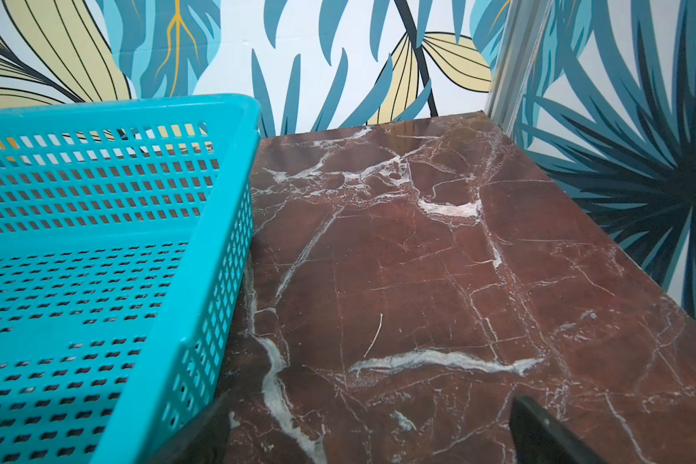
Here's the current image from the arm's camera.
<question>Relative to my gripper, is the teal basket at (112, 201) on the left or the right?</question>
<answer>Left.</answer>
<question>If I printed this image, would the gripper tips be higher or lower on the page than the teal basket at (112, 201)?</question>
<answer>Lower.</answer>
